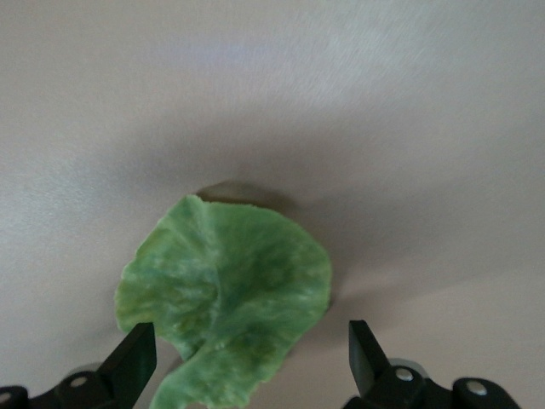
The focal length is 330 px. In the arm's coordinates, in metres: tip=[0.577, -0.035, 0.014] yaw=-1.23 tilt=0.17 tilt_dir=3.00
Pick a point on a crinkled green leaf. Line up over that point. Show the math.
Crinkled green leaf: at (230, 279)
Spot straight below the gripper: (256, 308)
Error right in the picture ≈ -0.014 m
Error up in the picture ≈ 0.018 m
Picture right, in the arm's axes = (cos(yaw), sin(yaw)) = (cos(-1.23), sin(-1.23)) = (0.334, -0.942)
Picture up, in the arm's axes = (-sin(yaw), cos(yaw)) = (0.942, 0.334)
Move = error right × picture right + error up × picture up = -0.014 × (0.334, -0.942) + 0.018 × (0.942, 0.334) = (0.012, 0.019) m
Target = tip + move = (0.577, -0.035) + (0.012, 0.019) = (0.589, -0.016) m
Length of the move = √(0.012² + 0.019²) = 0.022 m
Already lined up (within 0.02 m)? 0.022 ≥ 0.02, so no
